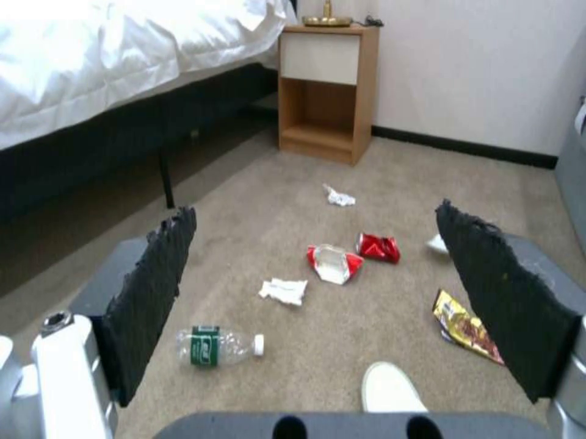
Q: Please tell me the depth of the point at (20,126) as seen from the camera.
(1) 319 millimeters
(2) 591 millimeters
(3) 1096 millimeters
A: (2) 591 millimeters
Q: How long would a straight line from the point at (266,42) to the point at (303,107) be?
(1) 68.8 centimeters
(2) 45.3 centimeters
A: (2) 45.3 centimeters
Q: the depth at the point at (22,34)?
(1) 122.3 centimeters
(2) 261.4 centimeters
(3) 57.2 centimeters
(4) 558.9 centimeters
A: (3) 57.2 centimeters
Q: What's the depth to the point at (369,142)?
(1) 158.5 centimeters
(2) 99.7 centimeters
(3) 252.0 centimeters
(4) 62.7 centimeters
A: (1) 158.5 centimeters
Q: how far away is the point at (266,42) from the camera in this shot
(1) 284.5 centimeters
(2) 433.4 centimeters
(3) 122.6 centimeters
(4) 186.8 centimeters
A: (3) 122.6 centimeters
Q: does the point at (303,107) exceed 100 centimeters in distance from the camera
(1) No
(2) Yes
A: (2) Yes
